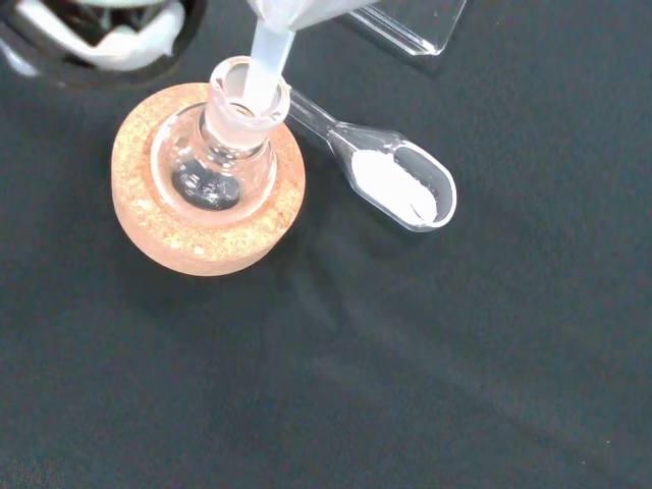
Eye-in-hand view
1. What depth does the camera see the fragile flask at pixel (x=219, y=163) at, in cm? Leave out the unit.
23.3
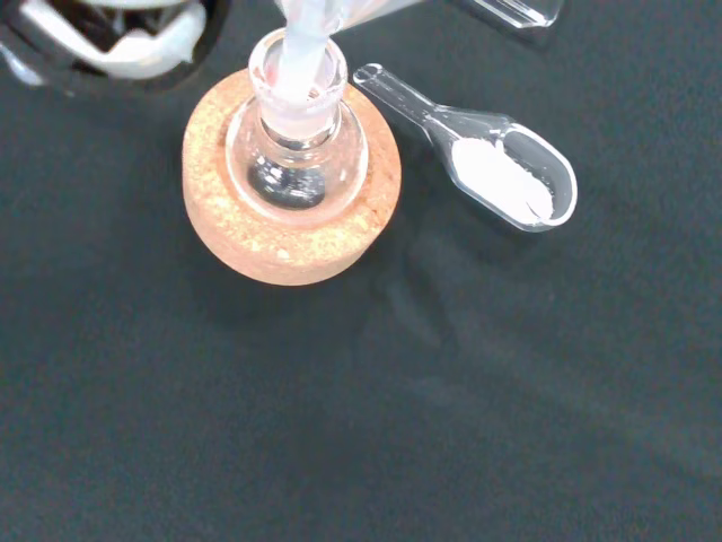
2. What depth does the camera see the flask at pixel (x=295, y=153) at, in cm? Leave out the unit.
22.6
